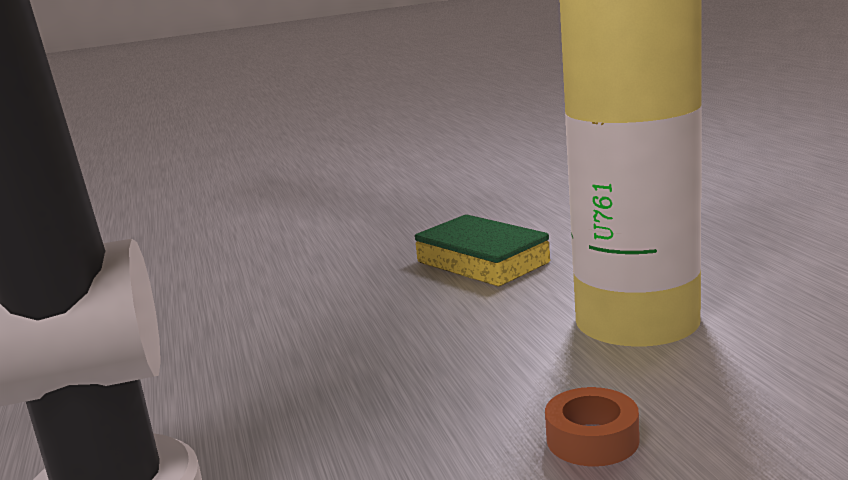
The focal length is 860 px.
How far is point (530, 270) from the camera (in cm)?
73.0
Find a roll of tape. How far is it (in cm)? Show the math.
Location: (592, 439)
Edges: (546, 426), (638, 426)
Apparent span = 638 - 546 = 92 px
Real span: about 4.9 cm
Distance = focal length * real span / apparent span = 860 * 4.9 / 92 = 45.8 cm
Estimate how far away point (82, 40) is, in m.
3.27
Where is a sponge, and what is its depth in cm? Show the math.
Location: (483, 249)
Edges: (415, 235), (544, 264)
Apparent span = sqrt((544 - 415)^2 + (264 - 235)^2) = 132 px
Real span: about 11.7 cm
Distance = focal length * real span / apparent span = 860 * 11.7 / 132 = 76.2 cm
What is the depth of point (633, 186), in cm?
55.0
